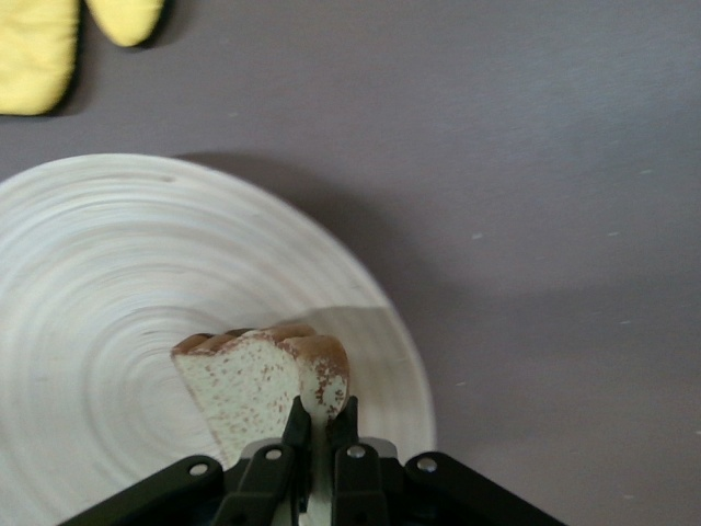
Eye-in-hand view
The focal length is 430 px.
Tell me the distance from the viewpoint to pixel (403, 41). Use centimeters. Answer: 21.3 centimeters
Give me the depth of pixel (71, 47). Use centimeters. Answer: 22.2 centimeters
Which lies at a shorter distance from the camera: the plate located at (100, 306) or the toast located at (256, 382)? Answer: the toast
